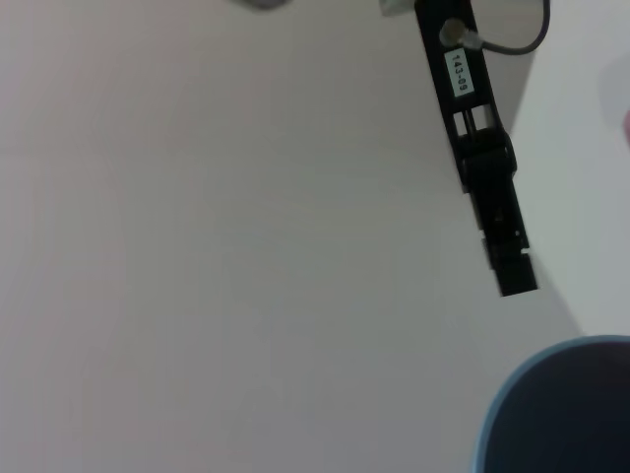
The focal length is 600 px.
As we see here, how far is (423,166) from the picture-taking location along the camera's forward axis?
29.87 inches

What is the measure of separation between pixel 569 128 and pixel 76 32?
2.372 ft

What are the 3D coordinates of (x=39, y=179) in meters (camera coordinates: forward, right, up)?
(0.703, -0.312, 0.069)

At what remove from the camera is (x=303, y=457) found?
45.2 cm

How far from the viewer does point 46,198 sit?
26.77 inches

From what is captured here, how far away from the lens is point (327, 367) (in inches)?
20.29

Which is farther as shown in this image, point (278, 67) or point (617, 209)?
point (278, 67)

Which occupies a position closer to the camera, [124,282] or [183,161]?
[124,282]

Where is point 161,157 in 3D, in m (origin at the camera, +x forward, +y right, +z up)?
(0.744, -0.181, 0.101)

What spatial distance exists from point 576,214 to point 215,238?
0.354 metres

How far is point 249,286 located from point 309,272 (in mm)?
63

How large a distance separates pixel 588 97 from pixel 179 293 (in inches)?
16.10

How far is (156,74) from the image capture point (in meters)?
0.879

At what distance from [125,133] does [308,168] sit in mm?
245

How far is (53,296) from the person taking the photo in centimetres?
57.0

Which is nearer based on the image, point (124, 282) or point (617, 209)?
point (617, 209)

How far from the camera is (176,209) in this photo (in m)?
0.670

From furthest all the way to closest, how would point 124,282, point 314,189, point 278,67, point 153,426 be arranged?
point 278,67 → point 314,189 → point 124,282 → point 153,426

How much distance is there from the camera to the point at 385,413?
48.5cm

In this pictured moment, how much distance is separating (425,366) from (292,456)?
0.144 metres

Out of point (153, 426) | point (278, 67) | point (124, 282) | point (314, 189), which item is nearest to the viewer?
point (153, 426)

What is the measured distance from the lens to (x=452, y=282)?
1.982 ft

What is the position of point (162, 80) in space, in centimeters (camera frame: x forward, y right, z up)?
(87.2, -21.0, 23.0)
